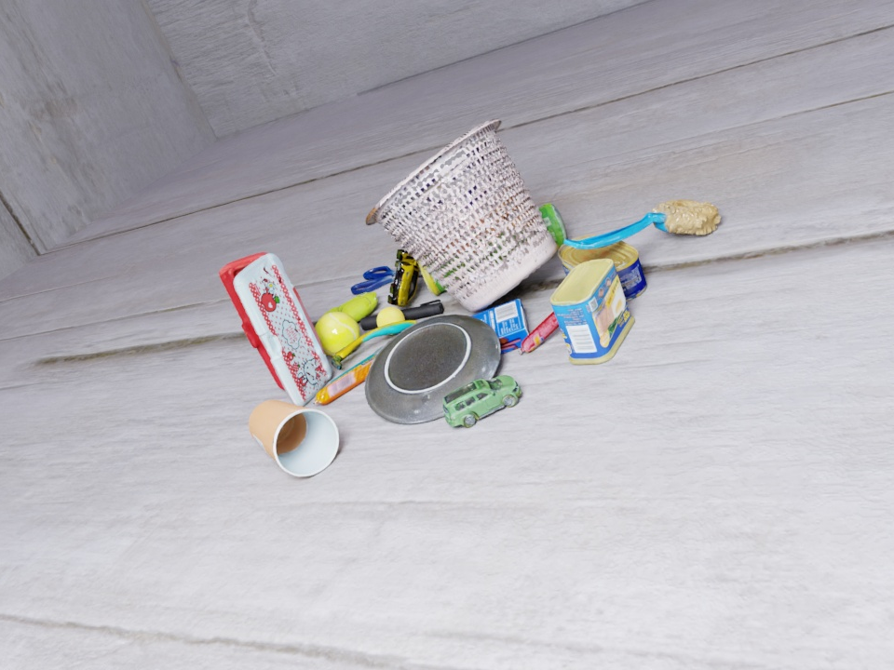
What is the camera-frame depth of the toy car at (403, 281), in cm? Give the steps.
Opposite edges: (409, 254), (399, 306)
True span across the view: about 8.1 cm
Apparent span = sqrt((409 - 399)^2 + (306 - 254)^2) = 53 px
Focal length: about 850 px
Depth = focal length * true span / apparent span = 850 * 8.1 / 53 = 129.9 cm
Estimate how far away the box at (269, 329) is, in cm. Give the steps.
Opposite edges: (242, 257), (313, 398)
True span across the view: about 20.7 cm
Apparent span = sqrt((313 - 242)^2 + (398 - 257)^2) = 158 px
Depth = focal length * true span / apparent span = 850 * 20.7 / 158 = 111.4 cm
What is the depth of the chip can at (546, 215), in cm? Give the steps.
Opposite edges: (429, 287), (562, 217)
True span across the view: about 22.5 cm
Apparent span = sqrt((562 - 429)^2 + (287 - 217)^2) = 150 px
Depth = focal length * true span / apparent span = 850 * 22.5 / 150 = 127.5 cm
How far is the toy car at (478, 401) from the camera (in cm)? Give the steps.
Opposite edges: (444, 417), (517, 382)
True span across the view: about 9.1 cm
Apparent span = sqrt((517 - 444)^2 + (417 - 382)^2) = 81 px
Depth = focal length * true span / apparent span = 850 * 9.1 / 81 = 95.5 cm
